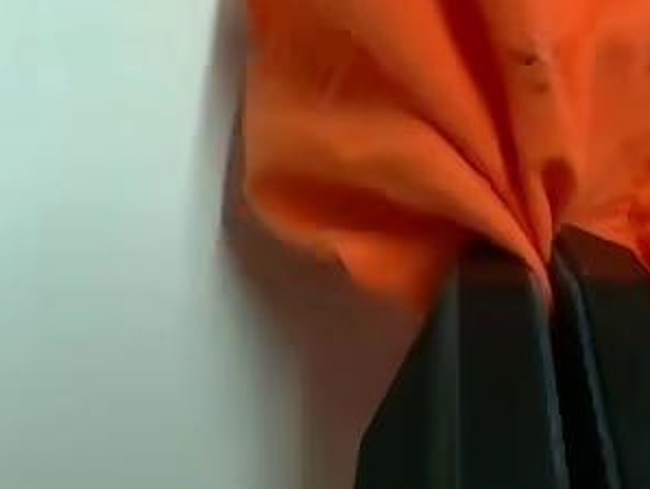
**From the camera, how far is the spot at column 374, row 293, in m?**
0.091 m

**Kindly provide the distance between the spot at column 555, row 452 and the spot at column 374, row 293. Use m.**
0.033 m

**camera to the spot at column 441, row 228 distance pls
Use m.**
0.088 m

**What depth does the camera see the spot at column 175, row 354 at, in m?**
0.109 m

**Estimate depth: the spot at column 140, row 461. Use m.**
0.105 m

